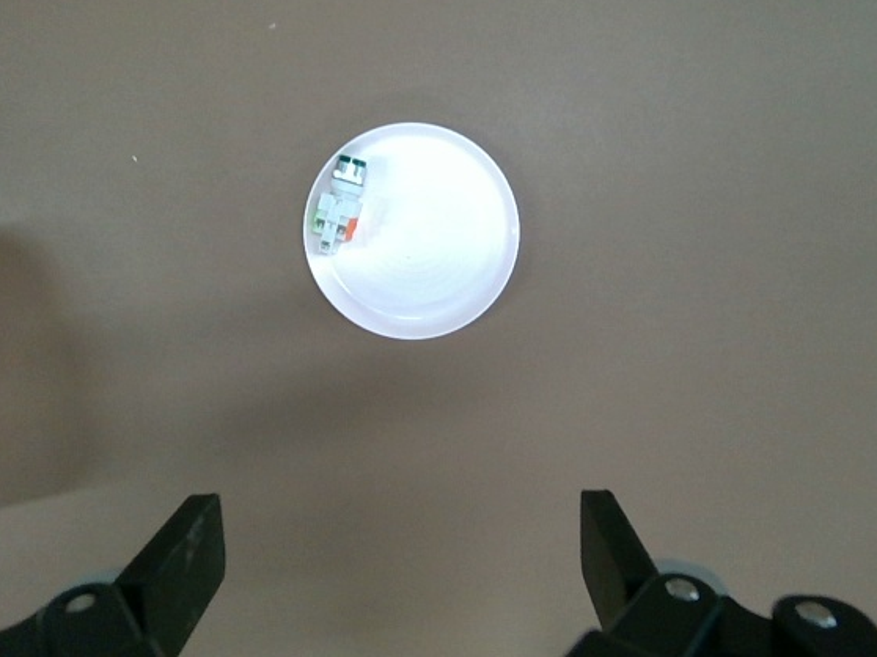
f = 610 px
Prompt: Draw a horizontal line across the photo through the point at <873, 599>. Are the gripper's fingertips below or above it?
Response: Above

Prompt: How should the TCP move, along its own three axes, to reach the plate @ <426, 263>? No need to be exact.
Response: Right 0 cm, up 3 cm, forward 38 cm

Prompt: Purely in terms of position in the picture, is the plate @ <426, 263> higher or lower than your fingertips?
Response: Higher

